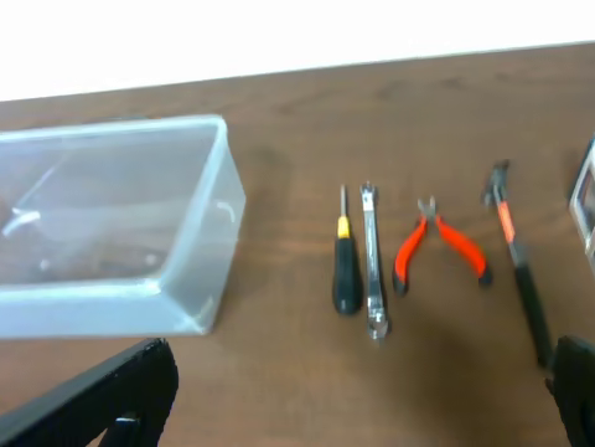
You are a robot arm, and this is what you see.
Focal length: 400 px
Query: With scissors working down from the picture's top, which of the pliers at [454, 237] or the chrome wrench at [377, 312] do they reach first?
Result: the pliers
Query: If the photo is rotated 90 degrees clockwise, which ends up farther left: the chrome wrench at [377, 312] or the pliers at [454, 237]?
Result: the chrome wrench
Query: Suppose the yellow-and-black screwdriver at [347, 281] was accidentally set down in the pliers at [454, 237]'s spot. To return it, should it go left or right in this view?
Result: left
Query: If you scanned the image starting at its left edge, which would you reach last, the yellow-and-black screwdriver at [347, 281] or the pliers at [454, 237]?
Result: the pliers
